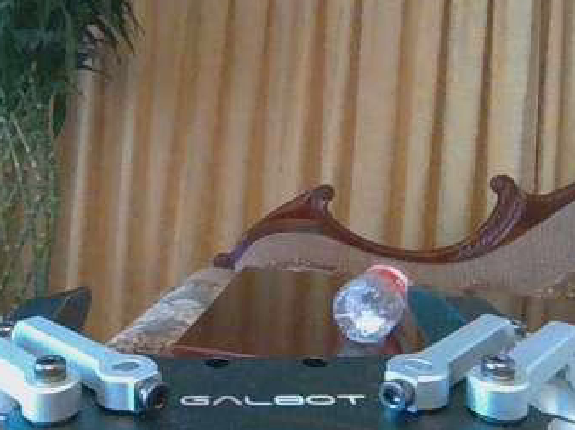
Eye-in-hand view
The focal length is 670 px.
Prompt: For my lab report, what is the width of the bottle near x=371, y=301?
A) 9.8 cm
B) 4.8 cm
C) 6.9 cm
Response: C

Prompt: distance camera the bottle near x=371, y=301
A) 39.5 cm
B) 68.5 cm
Response: B

